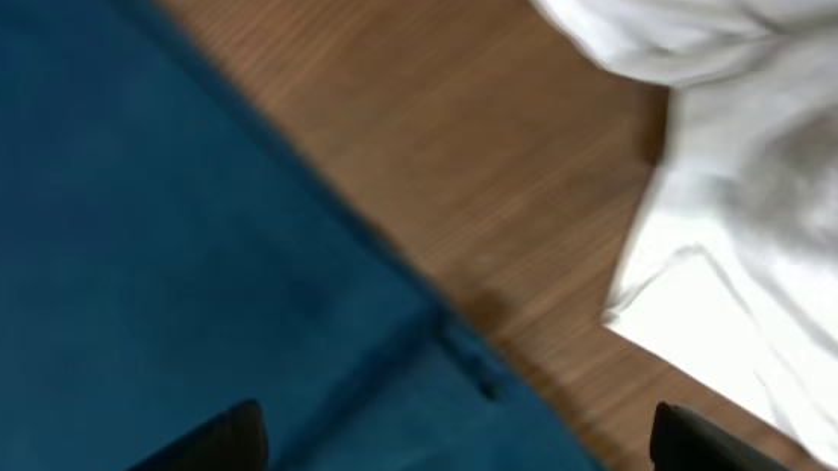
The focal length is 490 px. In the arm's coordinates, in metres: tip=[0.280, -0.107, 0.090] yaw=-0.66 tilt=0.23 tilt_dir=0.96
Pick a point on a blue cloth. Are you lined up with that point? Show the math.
Blue cloth: at (199, 291)
Spot straight below the gripper: (473, 284)
Error right in the image ≈ -0.113 m
Error up in the image ≈ -0.004 m
Image right, in the arm's axes = (cos(yaw), sin(yaw)) = (cos(-0.66), sin(-0.66)) = (0.790, -0.613)
Image up, in the arm's axes = (-sin(yaw), cos(yaw)) = (0.613, 0.790)
Move = error right · image right + error up · image up = -0.113 · (0.790, -0.613) + (-0.004) · (0.613, 0.790) = (-0.092, 0.066) m
Target = tip + move = (0.280, -0.107) + (-0.092, 0.066) = (0.188, -0.041) m
Length of the move = √((-0.092)² + 0.066²) = 0.113 m
Lined up (within 0.02 m)? 0.113 ≥ 0.02, so no
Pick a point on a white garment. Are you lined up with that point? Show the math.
White garment: at (785, 290)
Spot straight below the gripper: (473, 284)
Error right in the image ≈ 0.114 m
Error up in the image ≈ 0.003 m
Image right, in the arm's axes = (cos(yaw), sin(yaw)) = (cos(-0.66), sin(-0.66)) = (0.790, -0.613)
Image up, in the arm's axes = (-sin(yaw), cos(yaw)) = (0.613, 0.790)
Move = error right · image right + error up · image up = 0.114 · (0.790, -0.613) + 0.003 · (0.613, 0.790) = (0.092, -0.068) m
Target = tip + move = (0.280, -0.107) + (0.092, -0.068) = (0.372, -0.175) m
Length of the move = √(0.092² + (-0.068)²) = 0.114 m
Lined up (within 0.02 m)? 0.114 ≥ 0.02, so no
